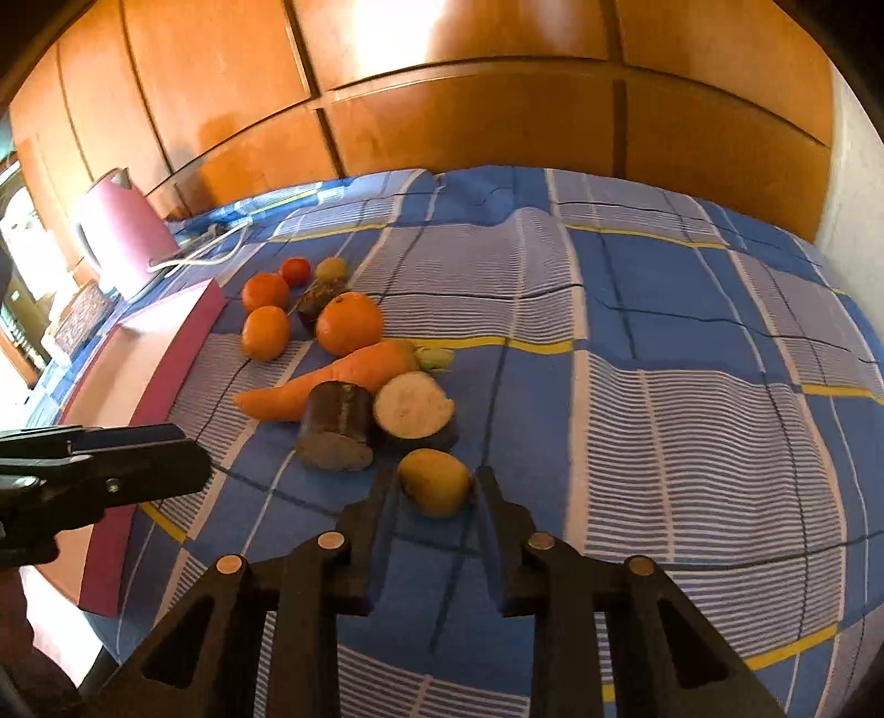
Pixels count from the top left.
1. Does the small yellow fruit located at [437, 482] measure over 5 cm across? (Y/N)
N
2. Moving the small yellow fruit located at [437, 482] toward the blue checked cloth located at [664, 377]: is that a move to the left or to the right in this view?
Right
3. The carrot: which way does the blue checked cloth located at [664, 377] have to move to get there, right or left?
Left
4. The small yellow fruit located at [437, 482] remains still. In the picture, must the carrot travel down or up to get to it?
Down
